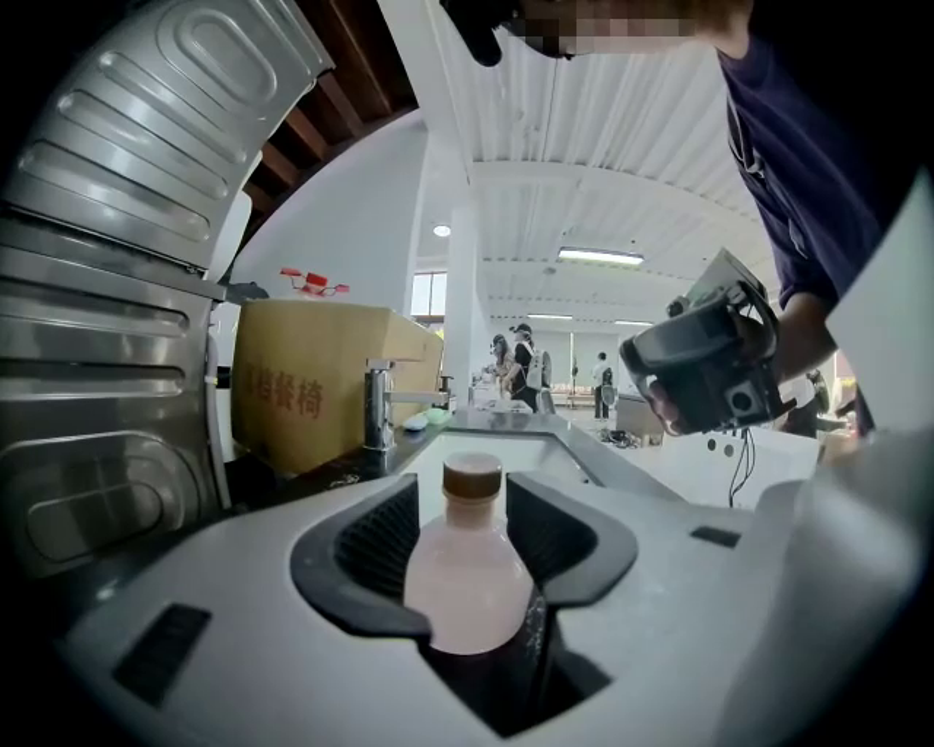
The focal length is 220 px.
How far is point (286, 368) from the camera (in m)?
0.45
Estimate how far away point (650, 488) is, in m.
0.23
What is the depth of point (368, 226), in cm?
105.1
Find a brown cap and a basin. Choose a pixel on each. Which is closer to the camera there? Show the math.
Brown cap: at (477, 486), depth ≈ 9.7 cm
Basin: at (520, 453), depth ≈ 48.8 cm
Depths: 9.7 < 48.8
Answer: brown cap
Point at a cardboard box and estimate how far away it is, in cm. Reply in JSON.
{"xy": [299, 356], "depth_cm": 44.8}
